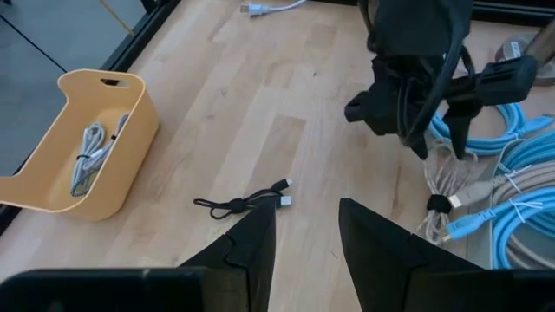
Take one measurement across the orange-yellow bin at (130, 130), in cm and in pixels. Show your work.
Actual size ≈ 21.2 cm
Edge pixels: (51, 212), (117, 72)
Size in pixels = √((117 - 51)² + (212 - 72)²) = 155 px
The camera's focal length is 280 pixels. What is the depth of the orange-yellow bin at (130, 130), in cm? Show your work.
Depth = focal length · actual size / size in pixels = 280 · 21.2 / 155 = 38.3 cm
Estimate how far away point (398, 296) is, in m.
0.063
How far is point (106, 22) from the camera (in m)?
2.026
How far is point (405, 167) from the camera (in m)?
0.374
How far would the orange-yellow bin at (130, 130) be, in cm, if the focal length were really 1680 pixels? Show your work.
Depth = focal length · actual size / size in pixels = 1680 · 21.2 / 155 = 229.8 cm
